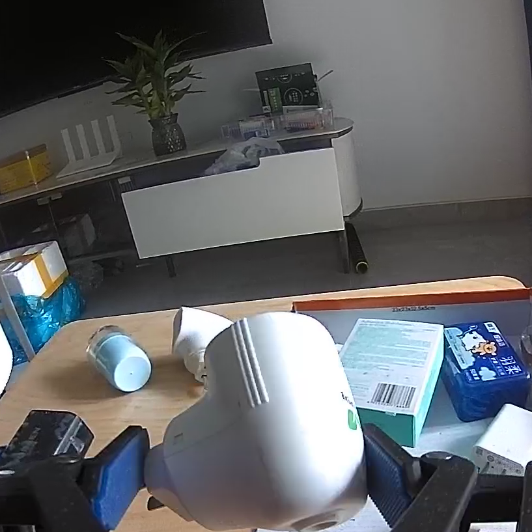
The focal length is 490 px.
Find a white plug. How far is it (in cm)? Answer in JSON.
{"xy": [269, 429], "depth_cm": 10.5}
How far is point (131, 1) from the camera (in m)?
1.301
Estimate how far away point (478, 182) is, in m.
1.534
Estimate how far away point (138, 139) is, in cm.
156.9
